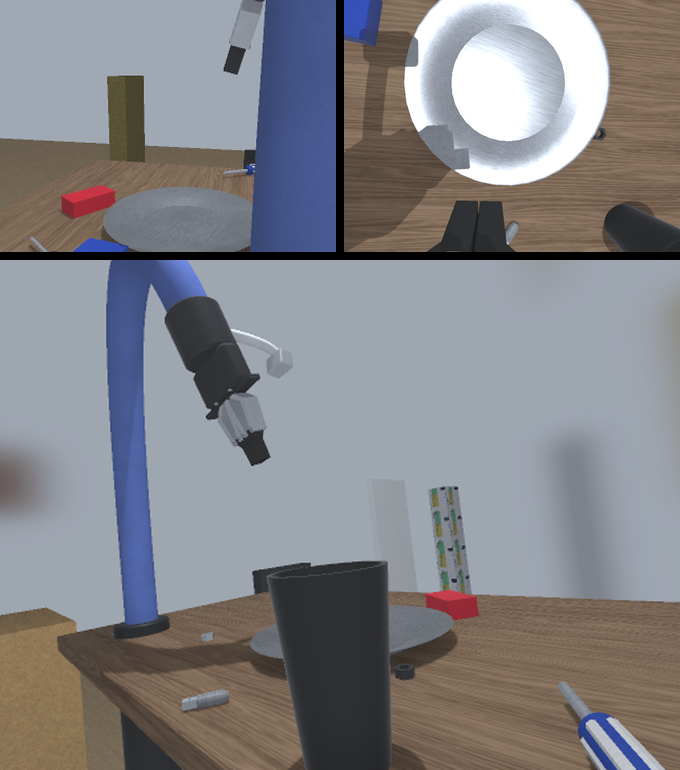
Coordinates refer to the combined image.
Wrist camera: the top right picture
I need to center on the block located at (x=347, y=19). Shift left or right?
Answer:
left
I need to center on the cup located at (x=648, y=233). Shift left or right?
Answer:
right
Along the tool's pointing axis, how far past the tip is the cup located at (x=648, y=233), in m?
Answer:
0.151 m
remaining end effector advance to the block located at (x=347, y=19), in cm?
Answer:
19.0 cm
